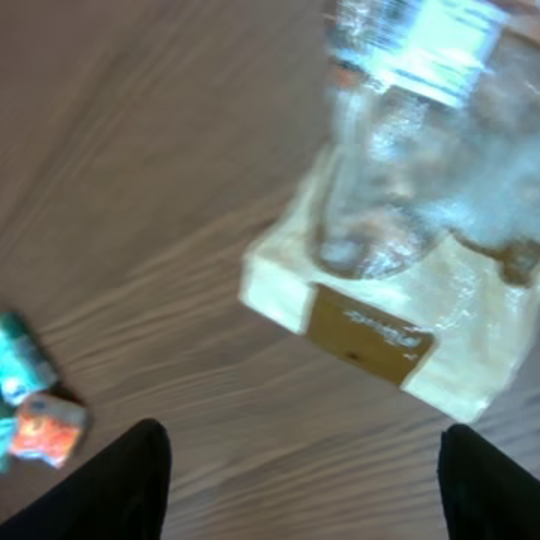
What distance along the pointing axis separates the jaws from the beige-brown pouch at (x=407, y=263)?
a: 0.075 m
b: 0.149 m
b: 0.149 m
Which way is the beige-brown pouch from the gripper, left or right?
a: right
b: left
a: right
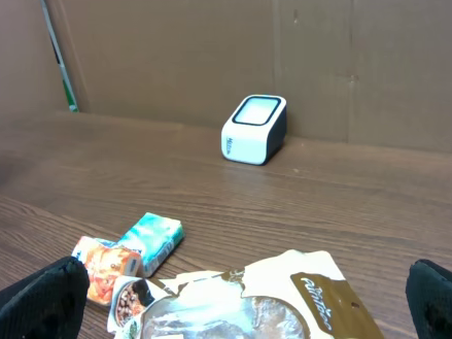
What distance along the pointing axis separates the jaws from the green packet?
a: 0.133 m
b: 0.232 m
b: 0.232 m
Which way is the green packet from the gripper, left or right?
a: left
b: right
a: left
